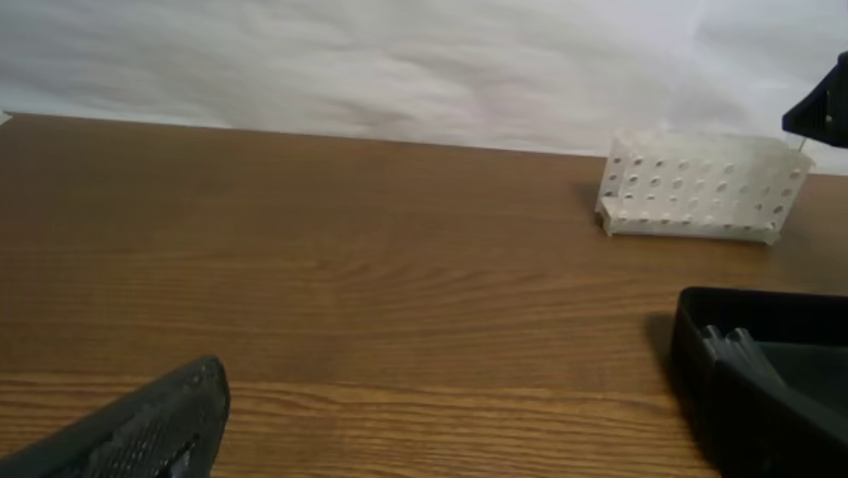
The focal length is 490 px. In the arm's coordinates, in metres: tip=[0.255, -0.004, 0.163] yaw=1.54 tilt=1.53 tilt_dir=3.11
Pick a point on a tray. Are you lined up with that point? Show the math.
Tray: pixel (813, 374)
Spot straight below the gripper: below the picture
Error right in the picture ≈ 0.255 m
Error up in the picture ≈ 0.179 m
Picture right, in the arm's axes = (cos(yaw), sin(yaw)) = (cos(1.54), sin(1.54)) = (0.031, 1.000)
Picture up, in the arm's axes = (-sin(yaw), cos(yaw)) = (-1.000, 0.031)
Move = error right × picture right + error up × picture up = 0.255 × (0.031, 1.000) + 0.179 × (-1.000, 0.031) = (-0.171, 0.261) m
New position = tip + move = (0.255, -0.004) + (-0.171, 0.261) = (0.084, 0.257) m
Length of the move = √((-0.171)² + 0.261²) = 0.312 m
Lined up (within 0.02 m)? 0.312 ≥ 0.02, so no
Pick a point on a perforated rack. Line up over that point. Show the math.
Perforated rack: pixel (699, 185)
Spot straight below the gripper: below the picture
Error right in the picture ≈ 0.221 m
Error up in the picture ≈ 0.352 m
Picture right, in the arm's axes = (cos(yaw), sin(yaw)) = (cos(1.54), sin(1.54)) = (0.031, 1.000)
Picture up, in the arm's axes = (-sin(yaw), cos(yaw)) = (-1.000, 0.031)
Move = error right × picture right + error up × picture up = 0.221 × (0.031, 1.000) + 0.352 × (-1.000, 0.031) = (-0.345, 0.232) m
New position = tip + move = (0.255, -0.004) + (-0.345, 0.232) = (-0.090, 0.228) m
Length of the move = √((-0.345)² + 0.232²) = 0.416 m
Lined up already (within 0.02 m)? 0.416 ≥ 0.02, so no
